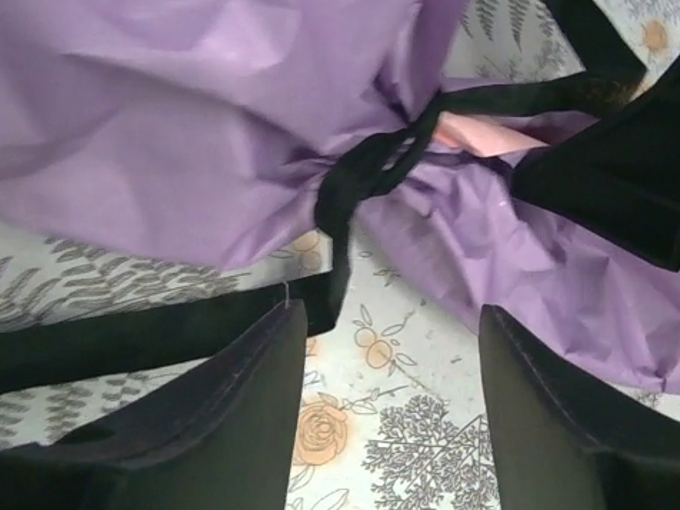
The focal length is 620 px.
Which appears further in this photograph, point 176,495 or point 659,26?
point 659,26

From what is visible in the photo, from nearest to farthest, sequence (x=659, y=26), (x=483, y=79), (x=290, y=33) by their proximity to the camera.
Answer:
(x=290, y=33) < (x=483, y=79) < (x=659, y=26)

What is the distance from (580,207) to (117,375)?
0.184m

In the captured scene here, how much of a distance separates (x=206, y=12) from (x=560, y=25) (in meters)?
0.243

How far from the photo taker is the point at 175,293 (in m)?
0.250

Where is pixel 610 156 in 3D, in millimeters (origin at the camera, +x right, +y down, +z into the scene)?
(95, -34, 205)

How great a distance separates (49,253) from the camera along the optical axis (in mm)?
238

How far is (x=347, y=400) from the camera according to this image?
0.266 meters

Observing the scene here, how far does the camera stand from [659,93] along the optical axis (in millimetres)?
185

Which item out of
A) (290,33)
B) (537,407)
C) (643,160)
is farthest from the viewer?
(643,160)

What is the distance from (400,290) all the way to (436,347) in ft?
0.103

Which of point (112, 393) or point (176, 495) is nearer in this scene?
point (176, 495)

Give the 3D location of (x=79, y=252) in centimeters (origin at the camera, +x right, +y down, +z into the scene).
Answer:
(-9.7, -0.1, 24.1)

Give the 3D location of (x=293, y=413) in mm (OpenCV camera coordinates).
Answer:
(-9, 34, 133)

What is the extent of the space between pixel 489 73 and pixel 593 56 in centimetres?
6.7

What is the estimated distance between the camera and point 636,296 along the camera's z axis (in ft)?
0.826

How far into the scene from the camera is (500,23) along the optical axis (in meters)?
0.317

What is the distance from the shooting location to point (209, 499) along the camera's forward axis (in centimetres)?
7.5

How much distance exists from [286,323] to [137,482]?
74mm

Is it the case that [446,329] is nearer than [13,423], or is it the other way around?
[13,423]

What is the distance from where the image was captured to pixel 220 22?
6.16 inches

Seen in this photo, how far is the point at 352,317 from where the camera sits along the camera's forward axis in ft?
0.890

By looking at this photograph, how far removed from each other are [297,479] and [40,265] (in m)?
0.129
